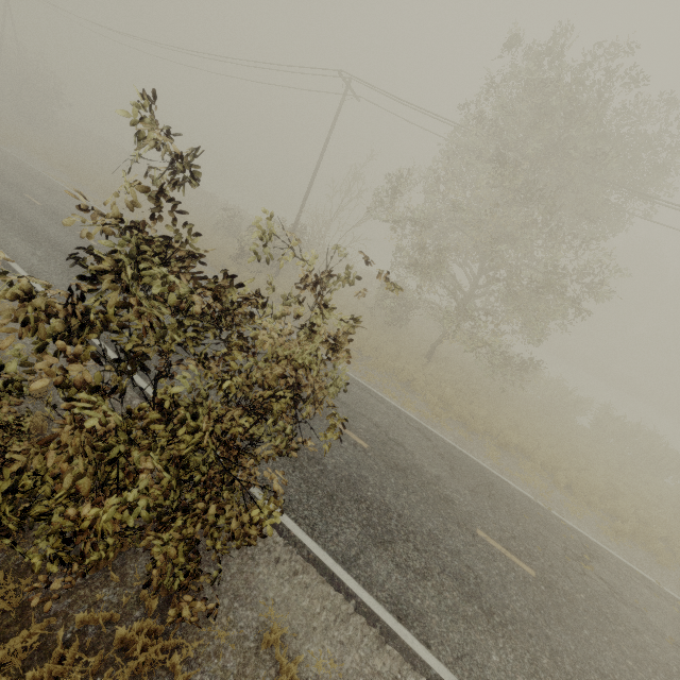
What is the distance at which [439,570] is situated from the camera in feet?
24.0

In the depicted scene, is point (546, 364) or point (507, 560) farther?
point (546, 364)

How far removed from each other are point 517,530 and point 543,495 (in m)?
3.46

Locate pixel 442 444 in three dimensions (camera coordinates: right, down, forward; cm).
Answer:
(363, 371, 1204)

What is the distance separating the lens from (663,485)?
56.7 ft

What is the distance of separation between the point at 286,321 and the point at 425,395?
7571 millimetres

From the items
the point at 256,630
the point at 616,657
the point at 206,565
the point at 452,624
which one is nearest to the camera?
the point at 256,630

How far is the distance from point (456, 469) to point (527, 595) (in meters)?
3.73

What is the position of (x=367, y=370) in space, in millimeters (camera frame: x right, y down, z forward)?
(1246, 1392, 15633)

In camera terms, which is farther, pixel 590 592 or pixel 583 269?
pixel 583 269

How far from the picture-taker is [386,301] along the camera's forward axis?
66.4ft

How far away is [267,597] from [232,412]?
343 cm

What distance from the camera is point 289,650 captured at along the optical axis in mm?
5254

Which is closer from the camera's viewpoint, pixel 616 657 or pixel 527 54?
pixel 616 657

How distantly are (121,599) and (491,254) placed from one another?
15420 mm

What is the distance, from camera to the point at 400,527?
25.9ft

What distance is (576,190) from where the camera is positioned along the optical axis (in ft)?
45.4

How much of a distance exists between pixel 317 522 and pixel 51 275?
12.1 meters

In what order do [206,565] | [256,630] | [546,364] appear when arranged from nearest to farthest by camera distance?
[256,630]
[206,565]
[546,364]

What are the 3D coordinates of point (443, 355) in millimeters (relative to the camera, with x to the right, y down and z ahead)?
(6684, 994, 21938)

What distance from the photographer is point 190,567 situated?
4344 millimetres

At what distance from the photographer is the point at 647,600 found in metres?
9.03

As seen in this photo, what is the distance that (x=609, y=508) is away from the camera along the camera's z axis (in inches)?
502
